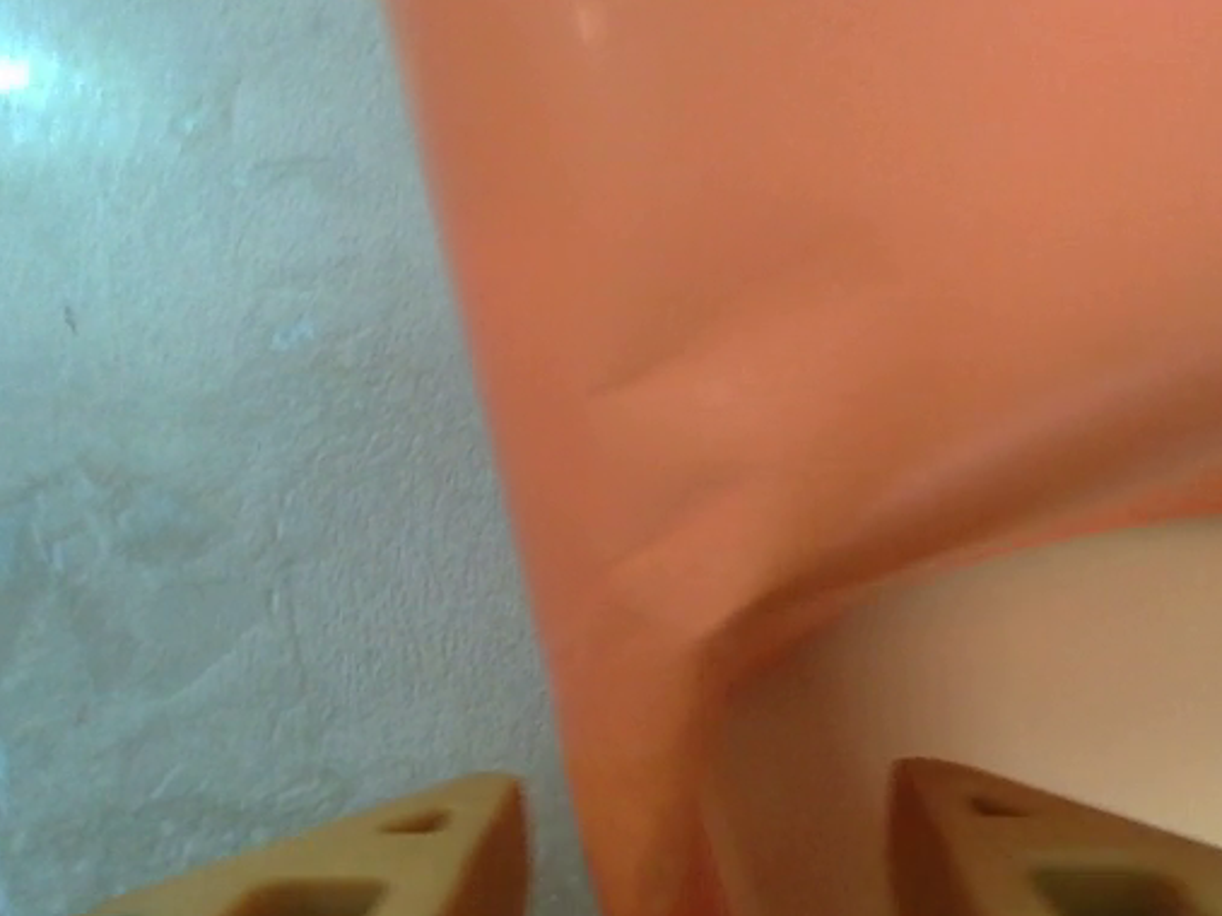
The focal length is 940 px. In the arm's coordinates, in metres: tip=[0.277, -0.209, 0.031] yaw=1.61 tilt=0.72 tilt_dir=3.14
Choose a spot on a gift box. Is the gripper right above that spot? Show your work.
Gift box: at (1187, 673)
Going straight down, the gripper lands at: (697, 796)
Error right in the picture ≈ 0.059 m
Error up in the picture ≈ 0.015 m
Picture right, in the arm's axes = (cos(yaw), sin(yaw)) = (cos(1.61), sin(1.61)) = (-0.039, 0.999)
Picture up, in the arm's axes = (-sin(yaw), cos(yaw)) = (-0.999, -0.039)
Move = error right · picture right + error up · picture up = 0.059 · (-0.039, 0.999) + 0.015 · (-0.999, -0.039) = (-0.017, 0.058) m
Goal = tip + move = (0.277, -0.209) + (-0.017, 0.058) = (0.260, -0.151) m
Distance to move = √((-0.017)² + 0.058²) = 0.060 m
Lined up (within 0.02 m)? 0.060 ≥ 0.02, so no
